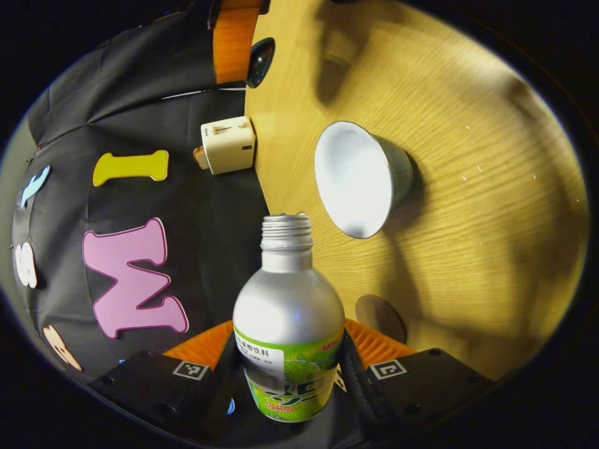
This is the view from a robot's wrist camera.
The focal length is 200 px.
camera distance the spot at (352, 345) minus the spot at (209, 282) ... -38.7 centimetres.
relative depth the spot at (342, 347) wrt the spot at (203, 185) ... -50.8 centimetres.
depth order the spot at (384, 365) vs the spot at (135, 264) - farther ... The spot at (135, 264).
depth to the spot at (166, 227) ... 48.5 centimetres.
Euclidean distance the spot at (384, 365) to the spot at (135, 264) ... 59.1 centimetres.
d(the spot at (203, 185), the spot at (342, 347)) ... 65.7 centimetres.
